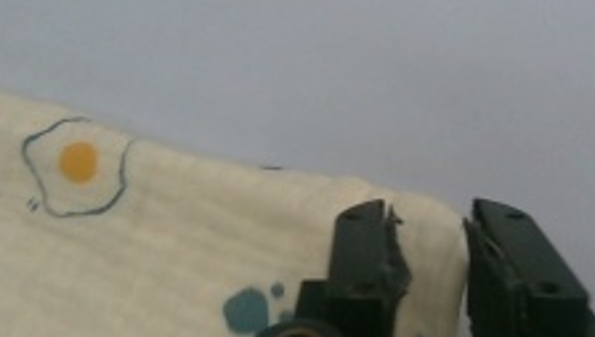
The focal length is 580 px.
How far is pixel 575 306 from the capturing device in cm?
6.9

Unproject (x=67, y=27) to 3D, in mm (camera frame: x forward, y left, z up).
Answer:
(204, 74, 45)

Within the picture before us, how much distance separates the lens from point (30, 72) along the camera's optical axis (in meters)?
0.20

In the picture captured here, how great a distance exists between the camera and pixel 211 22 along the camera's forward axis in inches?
7.66

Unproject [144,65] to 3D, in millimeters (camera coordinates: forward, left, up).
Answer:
(188, 46, 31)

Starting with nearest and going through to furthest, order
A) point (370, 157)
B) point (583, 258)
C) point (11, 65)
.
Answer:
point (583, 258) < point (370, 157) < point (11, 65)

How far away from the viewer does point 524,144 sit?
0.15 meters

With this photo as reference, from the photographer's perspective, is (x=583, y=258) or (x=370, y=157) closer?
(x=583, y=258)

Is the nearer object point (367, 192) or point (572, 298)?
point (572, 298)

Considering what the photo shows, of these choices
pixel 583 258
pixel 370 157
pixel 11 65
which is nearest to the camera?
pixel 583 258

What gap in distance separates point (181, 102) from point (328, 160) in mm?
49

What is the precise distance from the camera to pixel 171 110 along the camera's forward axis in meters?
0.17

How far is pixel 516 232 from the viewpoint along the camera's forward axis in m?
0.09

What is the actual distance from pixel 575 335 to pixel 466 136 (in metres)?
0.09

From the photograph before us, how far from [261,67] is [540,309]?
4.99 inches

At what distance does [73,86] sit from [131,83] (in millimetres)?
18

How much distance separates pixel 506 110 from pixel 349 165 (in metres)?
0.05

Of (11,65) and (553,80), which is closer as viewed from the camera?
(553,80)

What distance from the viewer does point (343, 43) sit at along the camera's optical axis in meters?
0.18

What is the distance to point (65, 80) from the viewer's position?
0.19 metres

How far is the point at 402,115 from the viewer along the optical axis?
160 millimetres

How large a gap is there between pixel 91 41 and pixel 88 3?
1.9 cm

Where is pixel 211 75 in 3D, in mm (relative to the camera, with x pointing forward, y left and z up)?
(180, 25, 27)
